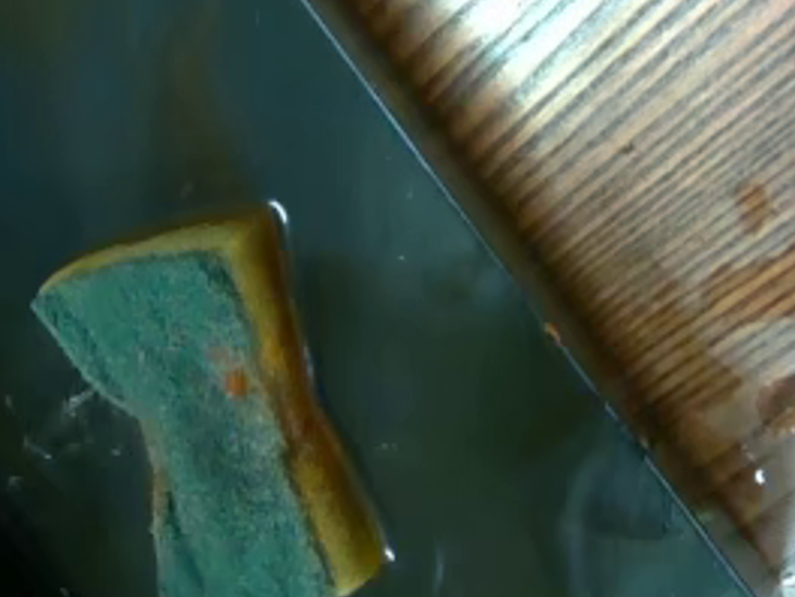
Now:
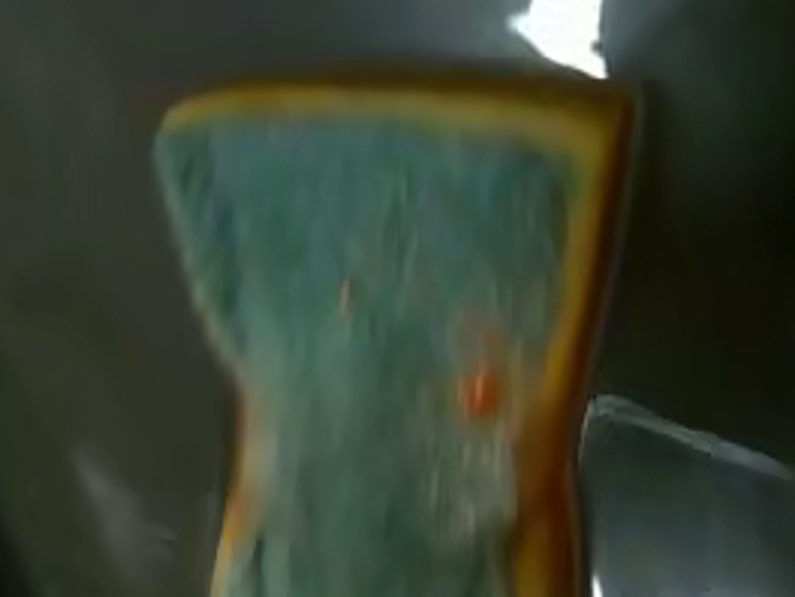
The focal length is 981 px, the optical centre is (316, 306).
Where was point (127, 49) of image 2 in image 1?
[22, 251]
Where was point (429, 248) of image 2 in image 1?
[176, 316]
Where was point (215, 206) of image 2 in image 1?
[74, 327]
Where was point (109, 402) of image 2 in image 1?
[80, 453]
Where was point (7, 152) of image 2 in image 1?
out of view
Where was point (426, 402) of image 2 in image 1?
[208, 395]
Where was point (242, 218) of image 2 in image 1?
[88, 329]
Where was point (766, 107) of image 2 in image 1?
[333, 187]
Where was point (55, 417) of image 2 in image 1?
[55, 473]
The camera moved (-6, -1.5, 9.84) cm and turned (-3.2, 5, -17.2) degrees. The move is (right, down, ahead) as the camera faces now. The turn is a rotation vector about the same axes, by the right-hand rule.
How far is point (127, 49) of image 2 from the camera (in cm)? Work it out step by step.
Match in image 1: (22, 251)
Lens distortion: small
Without the rotation = (22, 251) rotated by (3.2, -5, 17.2) degrees = (-36, 93)
Parallax in x = -36 - 127 = -163 px
Pixels from centre = -36 - 316 = -352 px
Depth = (focal length * move right - pixels from centre * move ahead) / parallax = (981 * (-6) - (-352) * 9.84) / (-163) = (-5886 - (-3463.68)) / (-163) = -2422.32 / (-163) = 14.9 cm
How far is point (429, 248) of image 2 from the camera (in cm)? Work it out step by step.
Match in image 1: (176, 316)
Lens distortion: small
Without the rotation = (176, 316) rotated by (3.2, -5, 17.2) degrees = (100, 206)
Parallax in x = 100 - 429 = -329 px
Pixels from centre = 100 - 316 = -216 px
Depth = (focal length * move right - pixels from centre * move ahead) / parallax = (981 * (-6) - (-216) * 9.84) / (-329) = (-5886 - (-2125.44)) / (-329) = -3760.56 / (-329) = 11.4 cm
